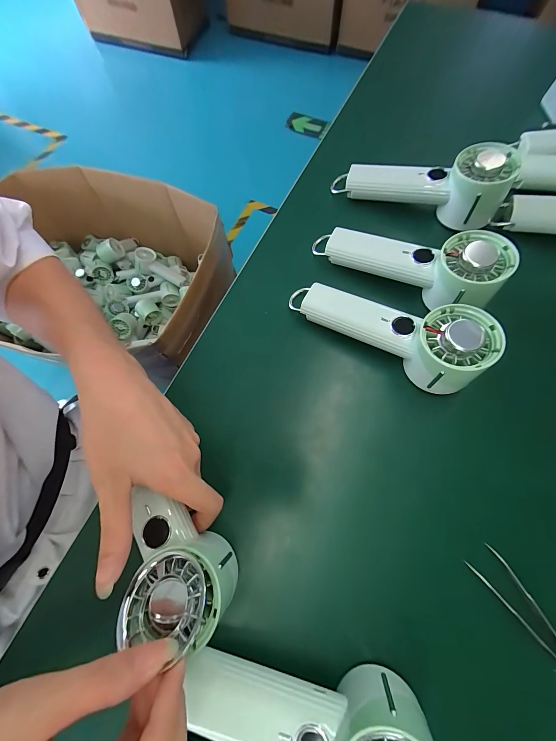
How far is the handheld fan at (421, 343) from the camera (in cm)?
28.0
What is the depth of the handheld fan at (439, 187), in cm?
33.2
